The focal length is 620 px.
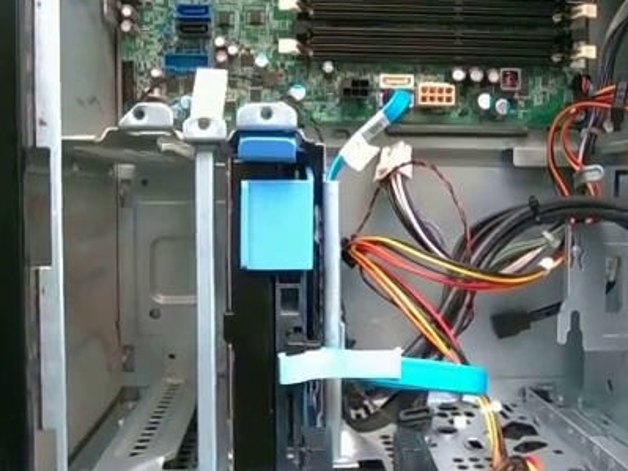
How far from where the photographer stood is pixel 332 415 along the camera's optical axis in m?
0.198

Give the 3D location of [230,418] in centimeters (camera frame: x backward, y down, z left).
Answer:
(-19.1, 5.5, 2.5)

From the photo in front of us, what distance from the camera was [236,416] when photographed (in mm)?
190

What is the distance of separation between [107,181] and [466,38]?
197 millimetres

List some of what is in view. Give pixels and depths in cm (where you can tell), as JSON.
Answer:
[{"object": "disk", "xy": [276, 226], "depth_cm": 18.3}, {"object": "thin blue cable", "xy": [373, 370]}, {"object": "grey drive cage", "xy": [139, 240], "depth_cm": 33.6}]

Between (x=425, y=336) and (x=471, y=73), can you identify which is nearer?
(x=425, y=336)

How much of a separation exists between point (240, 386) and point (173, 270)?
0.525 feet

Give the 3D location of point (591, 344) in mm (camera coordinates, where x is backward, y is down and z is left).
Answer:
(-294, 52, -132)

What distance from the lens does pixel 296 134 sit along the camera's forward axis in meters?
0.183

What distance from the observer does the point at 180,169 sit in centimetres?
33.3

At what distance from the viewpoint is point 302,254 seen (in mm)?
184

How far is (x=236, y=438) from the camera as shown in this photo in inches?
7.51

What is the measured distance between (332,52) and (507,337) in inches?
7.24

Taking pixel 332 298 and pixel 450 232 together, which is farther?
pixel 450 232

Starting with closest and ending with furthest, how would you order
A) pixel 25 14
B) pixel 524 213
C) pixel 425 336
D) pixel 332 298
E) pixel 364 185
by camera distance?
pixel 25 14 → pixel 332 298 → pixel 425 336 → pixel 524 213 → pixel 364 185

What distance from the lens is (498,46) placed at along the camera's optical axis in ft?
1.051

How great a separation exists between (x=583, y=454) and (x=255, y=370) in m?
0.166

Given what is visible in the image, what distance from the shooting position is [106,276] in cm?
31.0
